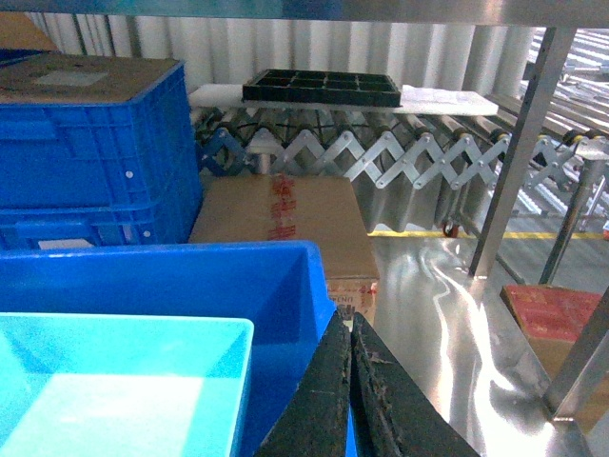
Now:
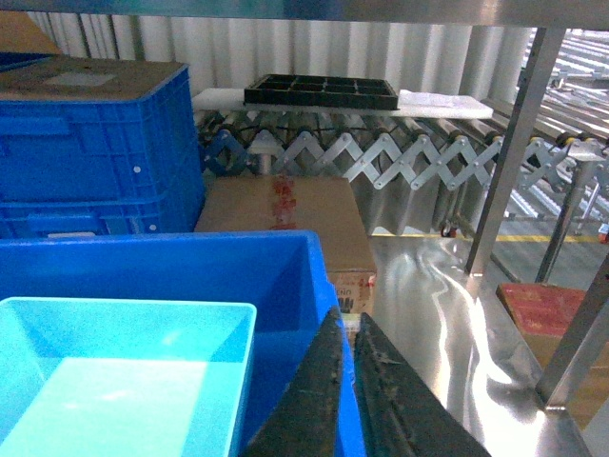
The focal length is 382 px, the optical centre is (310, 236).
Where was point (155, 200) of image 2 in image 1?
[149, 206]
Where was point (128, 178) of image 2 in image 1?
[120, 183]
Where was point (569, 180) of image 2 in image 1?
[576, 179]
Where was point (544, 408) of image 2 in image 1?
[552, 420]
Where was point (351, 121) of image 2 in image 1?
[352, 117]
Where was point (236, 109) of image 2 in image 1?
[234, 105]
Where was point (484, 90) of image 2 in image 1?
[488, 86]
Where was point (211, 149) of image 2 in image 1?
[209, 147]
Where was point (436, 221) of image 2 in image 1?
[438, 218]
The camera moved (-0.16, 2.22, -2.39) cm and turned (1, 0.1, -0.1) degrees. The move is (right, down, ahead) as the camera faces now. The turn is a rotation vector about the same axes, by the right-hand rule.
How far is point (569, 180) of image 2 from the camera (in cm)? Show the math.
Match in image 1: (576, 179)
Lens distortion: small
Corrected for the turn = (576, 179) rotated by (-1, -0.1, 0.1) degrees = (574, 186)
Disparity in y = 186 - 180 = 6 px, too small to triangulate
Estimated depth ≈ 115.5 cm
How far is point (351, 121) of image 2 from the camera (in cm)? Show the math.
Match in image 1: (352, 117)
Lens distortion: small
Corrected for the turn = (352, 117) rotated by (-1, -0.1, 0.1) degrees = (351, 124)
Disparity in y = 124 - 121 = 3 px, too small to triangulate
Estimated depth ≈ 117.9 cm
